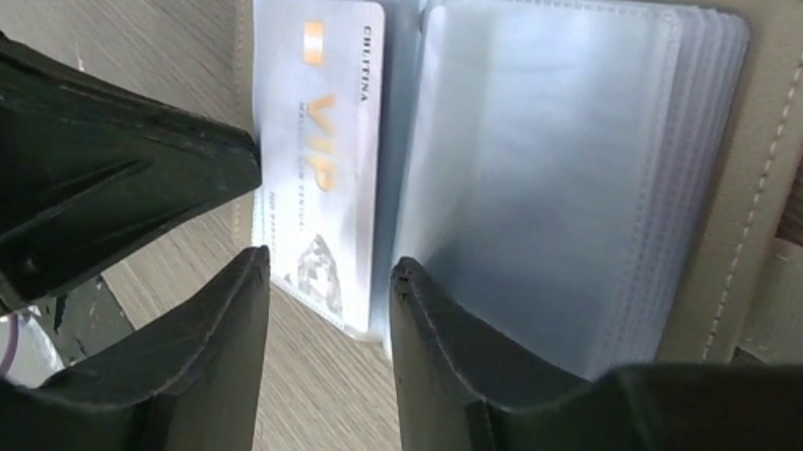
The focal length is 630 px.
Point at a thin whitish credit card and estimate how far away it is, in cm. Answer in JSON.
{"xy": [315, 47], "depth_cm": 16.4}
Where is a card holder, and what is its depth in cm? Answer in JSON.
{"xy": [792, 13], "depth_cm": 9.9}
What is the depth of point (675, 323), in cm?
11.9
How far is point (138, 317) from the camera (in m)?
0.32
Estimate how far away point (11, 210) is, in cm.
17.1
